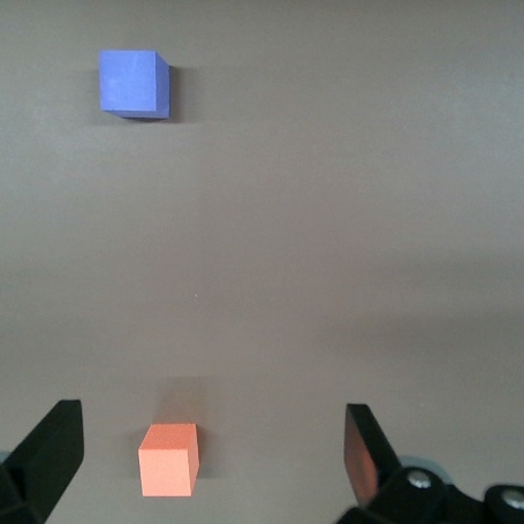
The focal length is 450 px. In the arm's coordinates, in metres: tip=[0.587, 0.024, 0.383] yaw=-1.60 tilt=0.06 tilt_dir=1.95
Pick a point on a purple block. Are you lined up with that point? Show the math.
Purple block: pixel (134, 83)
Spot straight below the gripper: (253, 253)
Offset right in the picture: about -0.120 m
Offset up in the picture: about 0.190 m
Picture right, in the arm's axes = (cos(yaw), sin(yaw)) = (cos(-1.60), sin(-1.60)) = (-0.029, -1.000)
Picture up, in the arm's axes = (-sin(yaw), cos(yaw)) = (1.000, -0.029)
Move = offset right * picture right + offset up * picture up = -0.120 * (-0.029, -1.000) + 0.190 * (1.000, -0.029) = (0.193, 0.114) m
New position = tip + move = (0.587, 0.024) + (0.193, 0.114) = (0.780, 0.138) m
Distance to move = sqrt(0.193^2 + 0.114^2) = 0.224 m
Lined up (within 0.02 m)? 0.224 >= 0.02, so no
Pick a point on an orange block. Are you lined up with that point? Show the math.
Orange block: pixel (168, 460)
Spot straight below the gripper: (253, 253)
Offset right in the picture: about -0.104 m
Offset up in the picture: about -0.242 m
Picture right, in the arm's axes = (cos(yaw), sin(yaw)) = (cos(-1.60), sin(-1.60)) = (-0.029, -1.000)
Picture up, in the arm's axes = (-sin(yaw), cos(yaw)) = (1.000, -0.029)
Move = offset right * picture right + offset up * picture up = -0.104 * (-0.029, -1.000) + (-0.242) * (1.000, -0.029) = (-0.239, 0.111) m
New position = tip + move = (0.587, 0.024) + (-0.239, 0.111) = (0.348, 0.135) m
Distance to move = sqrt((-0.239)^2 + 0.111^2) = 0.264 m
Lined up (within 0.02 m)? 0.264 >= 0.02, so no
